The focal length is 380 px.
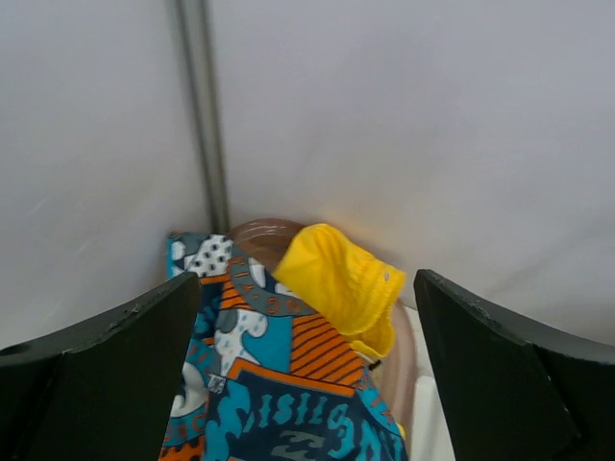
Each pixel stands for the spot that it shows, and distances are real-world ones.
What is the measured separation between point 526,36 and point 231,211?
0.47 m

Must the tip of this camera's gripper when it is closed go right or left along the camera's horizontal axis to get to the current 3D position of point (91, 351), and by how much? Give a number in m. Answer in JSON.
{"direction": "left", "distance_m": 0.042}

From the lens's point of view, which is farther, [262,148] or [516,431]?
[262,148]

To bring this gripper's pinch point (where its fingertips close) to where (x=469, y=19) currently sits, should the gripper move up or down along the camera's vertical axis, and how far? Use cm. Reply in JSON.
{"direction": "up", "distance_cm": 18.1}

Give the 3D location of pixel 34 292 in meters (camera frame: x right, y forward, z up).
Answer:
(-0.247, 0.334, -0.054)

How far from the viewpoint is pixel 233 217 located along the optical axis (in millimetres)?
640

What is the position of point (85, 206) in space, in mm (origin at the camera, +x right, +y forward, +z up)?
(-211, 353, 25)

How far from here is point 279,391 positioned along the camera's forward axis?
39.0cm

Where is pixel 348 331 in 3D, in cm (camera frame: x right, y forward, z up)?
(5.5, 50.6, -13.4)

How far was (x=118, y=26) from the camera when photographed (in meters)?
0.31

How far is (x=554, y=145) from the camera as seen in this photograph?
0.33 m

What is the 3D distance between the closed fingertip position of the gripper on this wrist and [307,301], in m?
0.41

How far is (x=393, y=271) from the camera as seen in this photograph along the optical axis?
19.75 inches

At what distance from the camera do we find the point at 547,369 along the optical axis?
0.215 feet

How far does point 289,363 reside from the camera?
412mm

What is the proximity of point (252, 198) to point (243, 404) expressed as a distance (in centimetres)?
30.0

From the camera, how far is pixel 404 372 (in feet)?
1.60

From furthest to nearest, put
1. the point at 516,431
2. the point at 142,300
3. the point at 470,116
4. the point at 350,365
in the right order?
the point at 350,365, the point at 470,116, the point at 142,300, the point at 516,431

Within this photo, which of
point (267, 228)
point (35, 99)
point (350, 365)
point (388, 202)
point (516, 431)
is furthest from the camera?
point (267, 228)

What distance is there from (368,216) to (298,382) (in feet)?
0.76

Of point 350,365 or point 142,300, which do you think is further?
point 350,365

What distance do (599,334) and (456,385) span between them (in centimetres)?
54.9

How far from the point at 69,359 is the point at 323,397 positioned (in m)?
0.35

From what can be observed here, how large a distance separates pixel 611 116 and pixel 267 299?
0.38 meters

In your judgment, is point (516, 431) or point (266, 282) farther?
point (266, 282)

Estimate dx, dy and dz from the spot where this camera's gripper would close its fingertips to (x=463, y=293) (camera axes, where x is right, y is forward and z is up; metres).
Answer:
(0.049, -0.038, -0.001)

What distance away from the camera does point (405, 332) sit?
1.638ft
